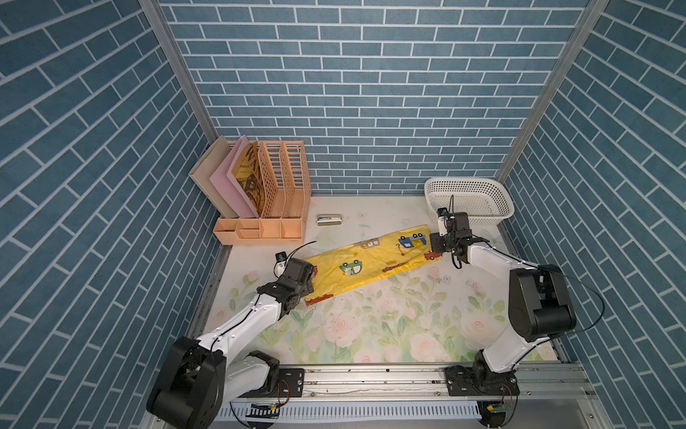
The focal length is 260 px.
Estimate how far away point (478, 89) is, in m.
0.897
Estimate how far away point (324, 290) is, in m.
0.919
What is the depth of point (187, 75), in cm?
83.6
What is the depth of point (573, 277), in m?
0.800
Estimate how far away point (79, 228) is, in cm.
53.4
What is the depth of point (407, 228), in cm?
111.2
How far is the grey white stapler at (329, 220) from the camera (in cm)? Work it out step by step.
True size: about 11.3 cm
Edges: (316, 220), (342, 220)
Size in pixels = 342 - 316 = 26 px
Depth = focal length * true size / size in pixels = 260 * 11.3 / 26 = 113.0 cm
